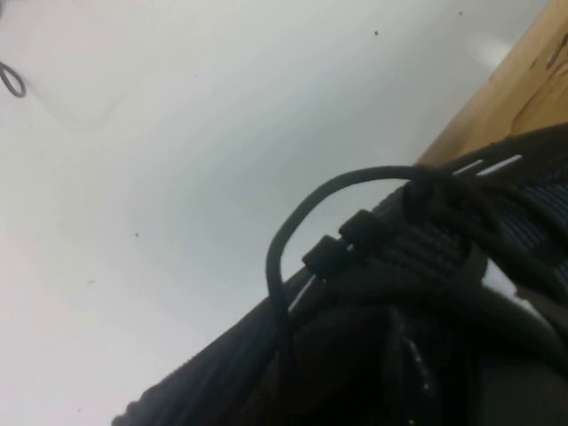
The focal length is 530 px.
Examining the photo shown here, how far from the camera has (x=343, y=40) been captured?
0.482 metres

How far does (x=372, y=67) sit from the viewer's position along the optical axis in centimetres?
46.5

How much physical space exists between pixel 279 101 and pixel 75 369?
27.6cm

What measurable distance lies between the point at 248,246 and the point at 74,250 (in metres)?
0.151

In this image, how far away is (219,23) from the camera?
52.0cm

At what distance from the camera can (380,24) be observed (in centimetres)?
48.1

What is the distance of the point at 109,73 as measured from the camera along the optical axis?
524 mm

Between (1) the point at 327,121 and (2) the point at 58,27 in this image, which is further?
(2) the point at 58,27

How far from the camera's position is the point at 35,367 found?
0.421 m

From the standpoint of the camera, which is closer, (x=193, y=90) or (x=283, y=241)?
(x=283, y=241)

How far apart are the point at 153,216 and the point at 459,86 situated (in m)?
0.275

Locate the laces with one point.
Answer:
(343, 182)

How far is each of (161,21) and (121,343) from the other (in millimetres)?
317

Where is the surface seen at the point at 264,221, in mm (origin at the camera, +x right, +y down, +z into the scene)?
(-10, 2, 430)

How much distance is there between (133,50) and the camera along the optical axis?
20.82 inches

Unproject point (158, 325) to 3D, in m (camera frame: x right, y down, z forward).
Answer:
(-0.091, 0.082, 0.414)

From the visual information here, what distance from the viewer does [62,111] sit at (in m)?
0.517

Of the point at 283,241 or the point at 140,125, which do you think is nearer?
the point at 283,241
